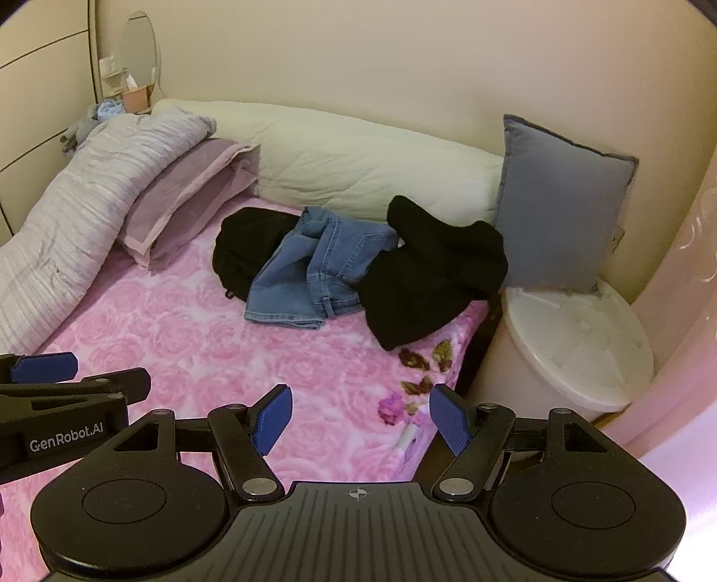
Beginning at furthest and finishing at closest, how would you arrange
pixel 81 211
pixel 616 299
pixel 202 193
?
1. pixel 202 193
2. pixel 616 299
3. pixel 81 211

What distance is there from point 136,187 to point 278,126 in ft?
1.484

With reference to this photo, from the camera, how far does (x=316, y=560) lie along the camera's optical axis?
40 mm

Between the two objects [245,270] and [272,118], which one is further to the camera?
[272,118]

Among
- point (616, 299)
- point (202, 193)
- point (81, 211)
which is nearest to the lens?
point (81, 211)

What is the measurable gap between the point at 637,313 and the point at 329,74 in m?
1.138

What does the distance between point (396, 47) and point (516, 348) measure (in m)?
0.868

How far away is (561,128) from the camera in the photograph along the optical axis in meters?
0.676

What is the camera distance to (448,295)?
0.649m

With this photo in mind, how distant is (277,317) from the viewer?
0.698 metres

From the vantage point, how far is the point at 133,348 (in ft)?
2.050

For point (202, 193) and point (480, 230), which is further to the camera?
point (202, 193)

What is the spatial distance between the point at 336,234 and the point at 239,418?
608 mm

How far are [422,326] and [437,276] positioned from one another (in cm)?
11.2

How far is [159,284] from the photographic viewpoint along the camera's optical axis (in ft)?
2.496

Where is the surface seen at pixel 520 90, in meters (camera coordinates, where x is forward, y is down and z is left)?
(0.666, -0.579, -0.425)

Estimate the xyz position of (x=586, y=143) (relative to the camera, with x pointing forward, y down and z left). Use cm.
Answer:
(66.3, -44.5, -61.2)

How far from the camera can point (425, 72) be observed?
2.447 ft

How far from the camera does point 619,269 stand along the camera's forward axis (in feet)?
2.522

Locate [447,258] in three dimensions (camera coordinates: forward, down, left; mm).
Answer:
(702, -109, -193)

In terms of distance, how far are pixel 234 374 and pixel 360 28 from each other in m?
0.981

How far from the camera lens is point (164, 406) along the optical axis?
54.8 centimetres
